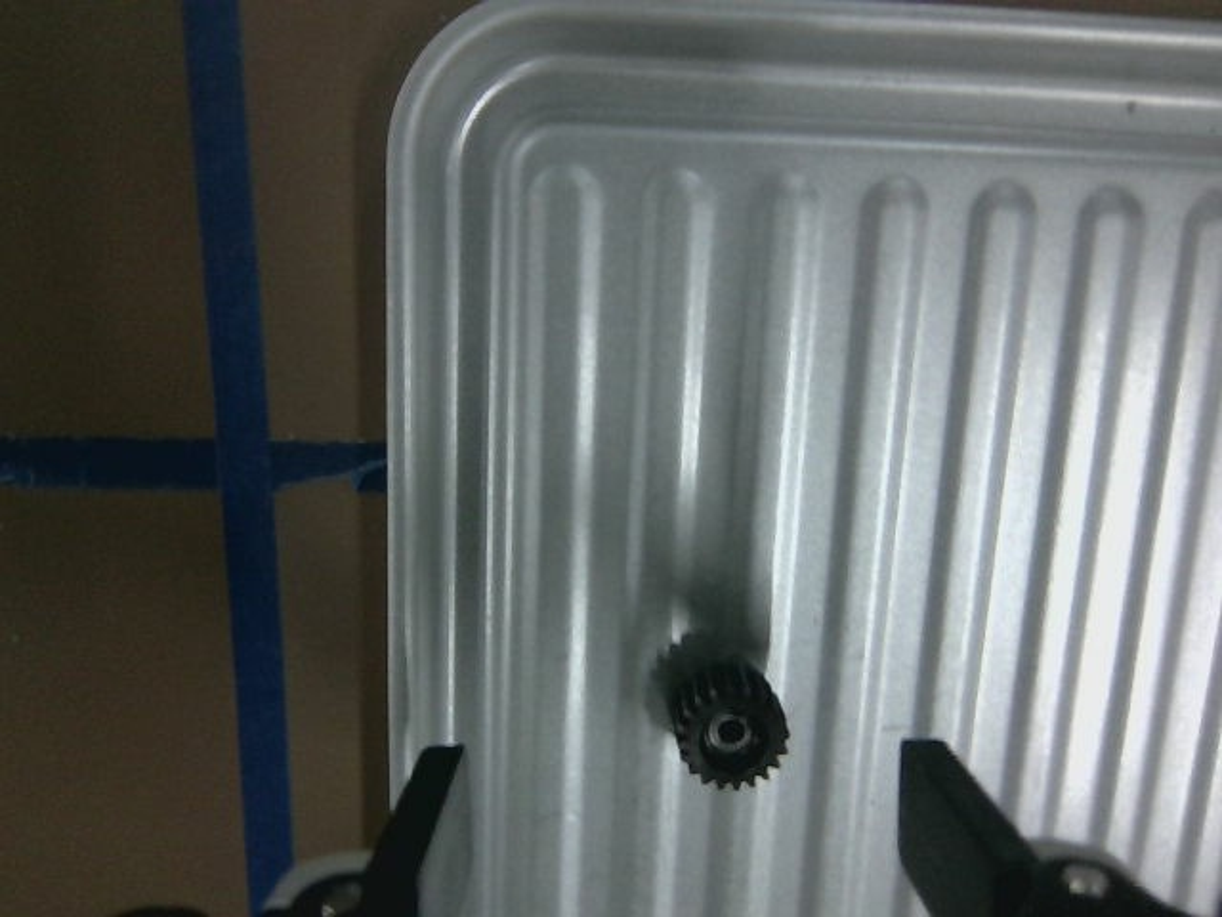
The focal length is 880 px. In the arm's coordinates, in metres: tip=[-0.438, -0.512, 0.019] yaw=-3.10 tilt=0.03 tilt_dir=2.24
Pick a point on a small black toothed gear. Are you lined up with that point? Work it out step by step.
Small black toothed gear: pixel (728, 717)
Spot straight below the gripper: (677, 760)
Error right in the picture ≈ 0.009 m
Error up in the picture ≈ 0.009 m
Picture right, in the arm's axes = (cos(yaw), sin(yaw)) = (cos(-3.10), sin(-3.10)) = (-0.999, -0.042)
Picture up, in the arm's axes = (-sin(yaw), cos(yaw)) = (0.042, -0.999)
Move = error right * picture right + error up * picture up = 0.009 * (-0.999, -0.042) + 0.009 * (0.042, -0.999) = (-0.009, -0.009) m
Target = tip + move = (-0.438, -0.512) + (-0.009, -0.009) = (-0.447, -0.521) m
Length of the move = sqrt((-0.009)^2 + (-0.009)^2) = 0.013 m
Lined up (within 0.02 m)? 0.013 < 0.02, so yes
